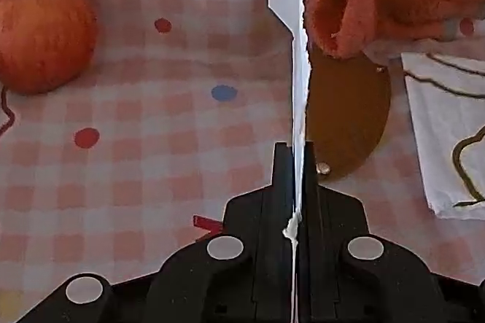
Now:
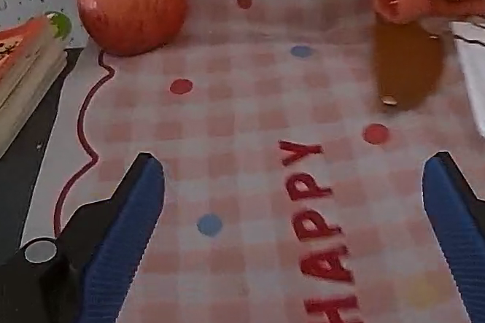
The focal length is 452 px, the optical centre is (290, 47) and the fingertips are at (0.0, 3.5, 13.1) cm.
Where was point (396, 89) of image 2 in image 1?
[331, 151]
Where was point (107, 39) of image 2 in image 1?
[7, 78]
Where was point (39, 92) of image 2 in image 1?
out of view
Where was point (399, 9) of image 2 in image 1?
[340, 42]
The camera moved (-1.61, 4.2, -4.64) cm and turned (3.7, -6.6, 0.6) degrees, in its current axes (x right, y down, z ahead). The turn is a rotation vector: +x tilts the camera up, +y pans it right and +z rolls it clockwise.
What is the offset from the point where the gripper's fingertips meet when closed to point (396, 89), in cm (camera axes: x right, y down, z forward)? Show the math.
In image 1: (331, 151)
Lens distortion: small
Without the rotation = (331, 151) rotated by (-3.7, 6.6, -0.6) degrees = (387, 184)
Shift in y = 184 − 89 = 95 px
Pixels from centre = 184 − 47 = 137 px
Depth = (focal length × move down − pixels from centre × move ahead) / shift = (452 × 4.2 − 137 × (-4.64)) / 95 = (1898.4 − (-635.68)) / 95 = 2534.08 / 95 = 26.7 cm
Right of the camera ≈ 6.4 cm
Down from the camera ≈ 2.6 cm
Offset = (right, down, depth) − fingertips = (6.4, 2.6, 26.7) − (0.0, 3.5, 13.1) = (6.4, -0.9, 13.6) cm
Would the fingertips close on that exact spot? no
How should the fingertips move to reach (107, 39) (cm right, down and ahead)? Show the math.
In image 1: (7, 78)
Lens distortion: too large to triangulate
Depth ≈ 29.6 cm
Right of the camera ≈ -12.7 cm
Down from the camera ≈ -0.6 cm
Offset = (right, down, depth) − fingertips = (-12.7, -0.6, 29.6) − (0.0, 3.5, 13.1) = (-12.7, -4.1, 16.5) cm
Would the fingertips close on that exact spot? no
